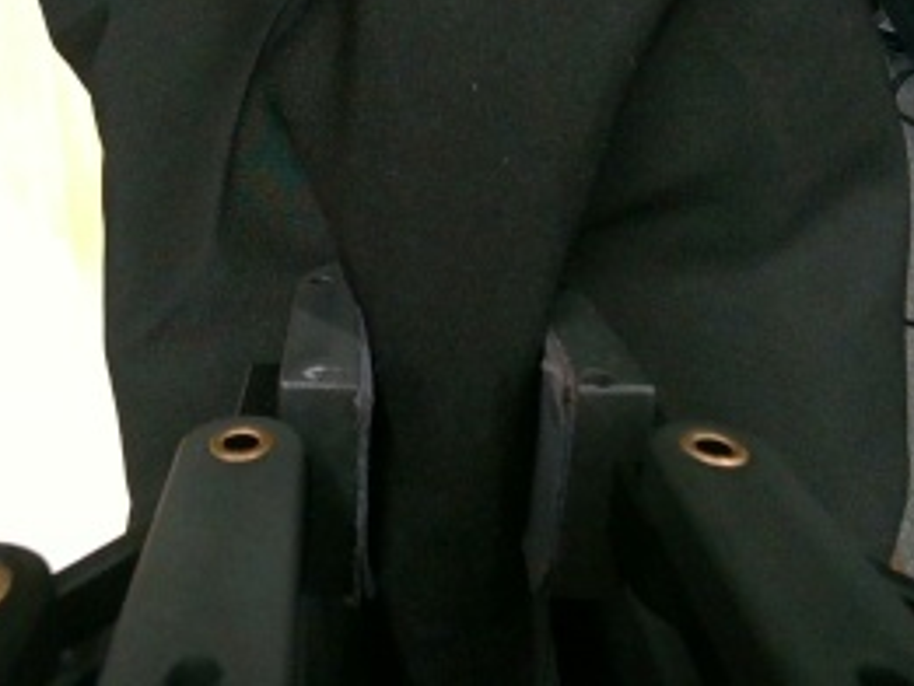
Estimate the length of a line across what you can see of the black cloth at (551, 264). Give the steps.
Real span ≈ 13.4 cm
Edges: (110, 264), (905, 264)
Apparent span = 905 − 110 = 795 px
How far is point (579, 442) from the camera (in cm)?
7.3
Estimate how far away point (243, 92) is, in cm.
13.1
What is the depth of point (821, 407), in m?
0.104
